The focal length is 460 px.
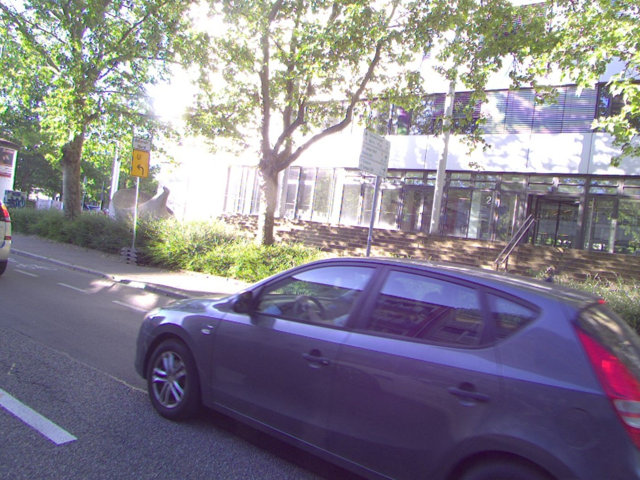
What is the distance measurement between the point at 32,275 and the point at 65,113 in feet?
24.6

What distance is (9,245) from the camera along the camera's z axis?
9377 mm

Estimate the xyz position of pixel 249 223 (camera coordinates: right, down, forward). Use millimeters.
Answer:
(-3389, -766, 22914)

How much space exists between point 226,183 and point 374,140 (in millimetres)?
23940

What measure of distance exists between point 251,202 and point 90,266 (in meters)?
19.1

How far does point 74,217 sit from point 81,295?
1076cm

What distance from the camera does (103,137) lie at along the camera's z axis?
19.6 metres

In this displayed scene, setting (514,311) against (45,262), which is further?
(45,262)

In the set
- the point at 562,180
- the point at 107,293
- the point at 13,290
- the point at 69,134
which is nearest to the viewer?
the point at 13,290

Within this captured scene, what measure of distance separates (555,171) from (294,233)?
38.3 ft

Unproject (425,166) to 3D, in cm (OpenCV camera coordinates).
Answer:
(537, -355, 2262)

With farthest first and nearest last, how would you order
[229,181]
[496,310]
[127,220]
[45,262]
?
1. [229,181]
2. [127,220]
3. [45,262]
4. [496,310]

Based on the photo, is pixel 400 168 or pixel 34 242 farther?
pixel 400 168

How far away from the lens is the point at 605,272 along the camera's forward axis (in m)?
13.0

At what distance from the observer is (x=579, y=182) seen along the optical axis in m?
22.6

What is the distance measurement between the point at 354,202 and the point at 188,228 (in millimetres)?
14846

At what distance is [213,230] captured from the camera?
1382cm

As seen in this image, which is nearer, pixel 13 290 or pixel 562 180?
pixel 13 290

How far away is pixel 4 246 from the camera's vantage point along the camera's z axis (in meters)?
9.23

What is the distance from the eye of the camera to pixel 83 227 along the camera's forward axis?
15.9 meters

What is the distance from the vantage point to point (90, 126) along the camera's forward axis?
19784mm

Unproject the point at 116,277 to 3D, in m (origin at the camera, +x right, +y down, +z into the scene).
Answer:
(-4.72, 0.86, 11.19)

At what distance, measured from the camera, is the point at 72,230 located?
16.5 meters
